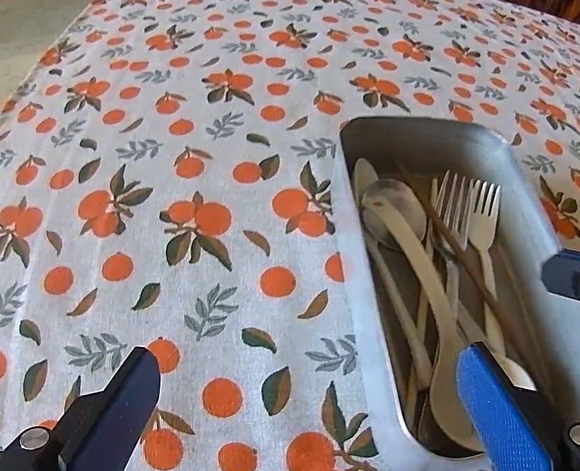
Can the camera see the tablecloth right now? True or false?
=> true
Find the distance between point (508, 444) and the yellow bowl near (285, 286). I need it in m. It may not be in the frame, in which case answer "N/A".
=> N/A
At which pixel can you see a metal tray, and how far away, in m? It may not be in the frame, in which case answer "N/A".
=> (512, 227), 0.261 metres
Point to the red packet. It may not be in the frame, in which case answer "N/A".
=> N/A
